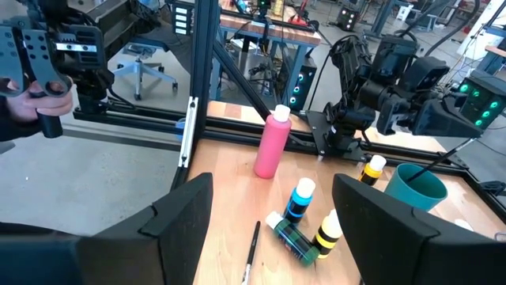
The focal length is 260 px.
After a quarter turn clockwise of the image, which of the cup or the pink bottle at pixel (x=278, y=123) lies closer to the right edge?
=> The pink bottle.
A mislabeled point sits on the pink bottle at pixel (x=278, y=123) although it was supposed to mark the cup. Is the mistake an offset to the right or left?
=> Left.
After the wrist spins the camera half a turn around its viewing axis, where would the pink bottle at pixel (x=278, y=123) be relative to the cup: right or left?
=> Right.
